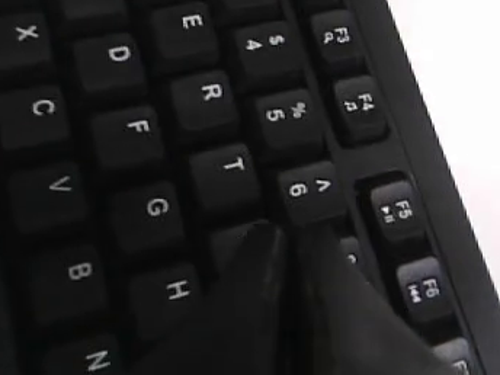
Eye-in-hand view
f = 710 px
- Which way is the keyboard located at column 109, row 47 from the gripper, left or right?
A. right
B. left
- B.
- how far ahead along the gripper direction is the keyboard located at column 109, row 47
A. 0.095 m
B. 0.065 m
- B.
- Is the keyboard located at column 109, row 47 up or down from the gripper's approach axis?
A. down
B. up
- B.
